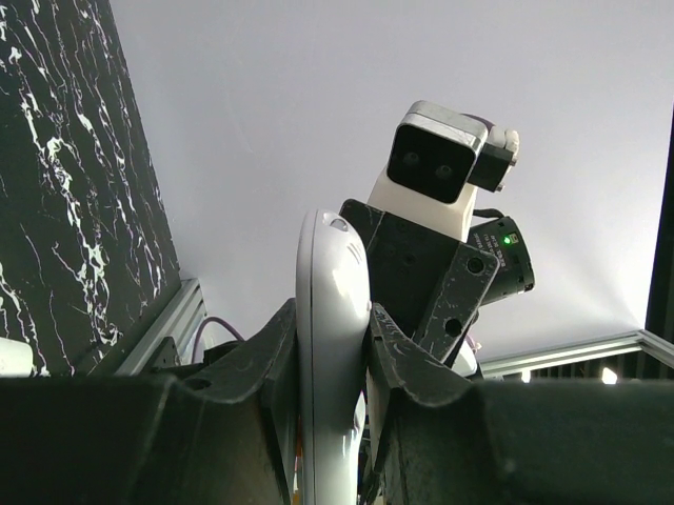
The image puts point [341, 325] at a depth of 0.106m.
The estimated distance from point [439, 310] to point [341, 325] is 0.101m.
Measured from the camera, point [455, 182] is 0.209m away.
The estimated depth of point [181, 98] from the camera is 0.672m.
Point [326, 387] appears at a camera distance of 0.108m.
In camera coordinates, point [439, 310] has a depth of 0.195m.
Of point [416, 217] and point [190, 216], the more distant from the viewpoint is point [190, 216].
